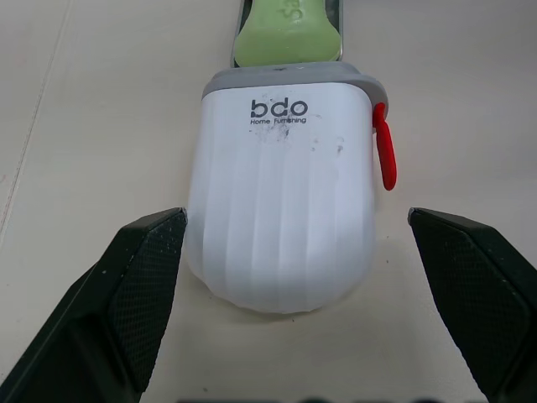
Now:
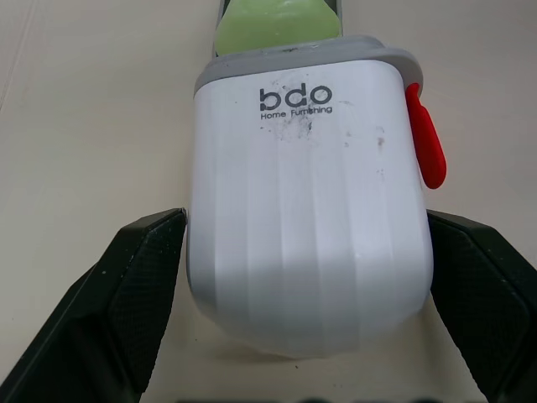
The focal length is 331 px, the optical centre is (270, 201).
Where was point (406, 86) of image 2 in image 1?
[374, 105]
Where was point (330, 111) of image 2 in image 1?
[304, 121]
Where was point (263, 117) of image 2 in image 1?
[252, 122]
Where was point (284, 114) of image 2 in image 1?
[268, 121]
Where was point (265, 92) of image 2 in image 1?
[256, 103]
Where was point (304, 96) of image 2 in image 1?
[285, 108]
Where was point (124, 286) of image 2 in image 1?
on the gripper
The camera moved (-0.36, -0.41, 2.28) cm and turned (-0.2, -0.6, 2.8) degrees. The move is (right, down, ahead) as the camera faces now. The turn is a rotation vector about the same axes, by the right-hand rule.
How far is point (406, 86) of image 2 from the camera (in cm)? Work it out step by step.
Same point in image 1: (374, 105)
Lens distortion: small
With the camera's turn undone = (374, 105) rotated by (0.2, 0.6, -2.8) degrees = (373, 98)
Disparity in x = 373 - 406 = -33 px
Pixels from centre = 373 - 270 = 103 px
Depth = (focal length * move right - pixels from centre * move ahead) / disparity = (331 * (-0.36) - 103 * 2.28) / (-33) = (-119.16 - 234.84) / (-33) = -354 / (-33) = 10.7 cm
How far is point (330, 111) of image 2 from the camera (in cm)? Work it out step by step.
Same point in image 1: (304, 121)
Lens distortion: small
With the camera's turn undone = (304, 121) rotated by (0.2, 0.6, -2.8) degrees = (304, 118)
Disparity in x = 304 - 330 = -26 px
Pixels from centre = 304 - 270 = 34 px
Depth = (focal length * move right - pixels from centre * move ahead) / disparity = (331 * (-0.36) - 34 * 2.28) / (-26) = (-119.16 - 77.52) / (-26) = -196.68 / (-26) = 7.6 cm
